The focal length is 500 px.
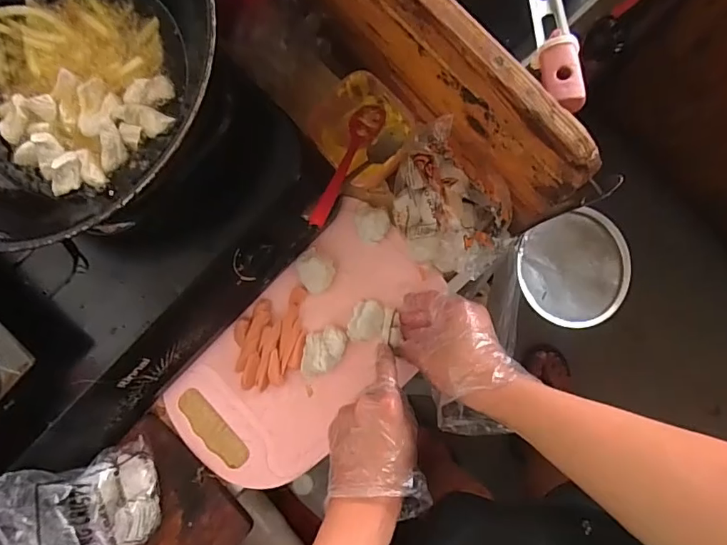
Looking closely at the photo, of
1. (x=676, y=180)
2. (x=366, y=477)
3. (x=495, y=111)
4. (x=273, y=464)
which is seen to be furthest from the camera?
(x=676, y=180)

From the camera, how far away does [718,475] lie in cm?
29.1

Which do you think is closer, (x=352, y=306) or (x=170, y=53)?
(x=170, y=53)

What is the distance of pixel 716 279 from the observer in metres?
1.152

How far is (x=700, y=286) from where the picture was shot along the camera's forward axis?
1.181 metres

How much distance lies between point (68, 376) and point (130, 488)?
0.442ft

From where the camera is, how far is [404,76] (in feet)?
1.488

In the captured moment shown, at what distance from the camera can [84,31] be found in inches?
18.04

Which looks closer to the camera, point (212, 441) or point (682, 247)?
point (212, 441)

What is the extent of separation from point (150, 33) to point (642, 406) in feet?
4.567

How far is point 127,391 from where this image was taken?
1.726 feet

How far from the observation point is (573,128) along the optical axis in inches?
12.04

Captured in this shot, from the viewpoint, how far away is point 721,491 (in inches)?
11.25

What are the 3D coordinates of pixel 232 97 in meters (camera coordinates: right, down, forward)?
(-0.130, -0.175, 0.499)

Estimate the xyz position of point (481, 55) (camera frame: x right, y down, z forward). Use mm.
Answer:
(74, -136, 313)

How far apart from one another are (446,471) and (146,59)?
888 millimetres

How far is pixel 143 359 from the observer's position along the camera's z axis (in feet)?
1.687

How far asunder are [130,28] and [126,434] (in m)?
0.422

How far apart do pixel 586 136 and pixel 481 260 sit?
277 millimetres

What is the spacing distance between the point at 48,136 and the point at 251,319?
261mm

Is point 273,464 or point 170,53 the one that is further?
point 273,464

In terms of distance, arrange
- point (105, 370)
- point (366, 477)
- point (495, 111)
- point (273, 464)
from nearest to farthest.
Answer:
point (495, 111)
point (366, 477)
point (105, 370)
point (273, 464)

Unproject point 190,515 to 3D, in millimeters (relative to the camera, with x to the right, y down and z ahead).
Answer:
(-192, 269, 554)
